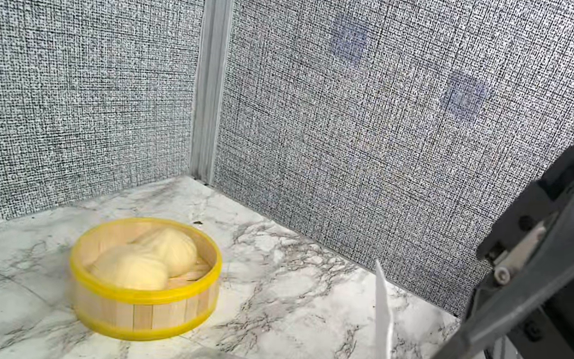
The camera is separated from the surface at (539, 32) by 21.3 in.
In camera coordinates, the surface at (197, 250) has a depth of 22.2 in.
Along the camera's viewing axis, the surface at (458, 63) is 24.1 in out.
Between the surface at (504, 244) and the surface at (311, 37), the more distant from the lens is the surface at (311, 37).
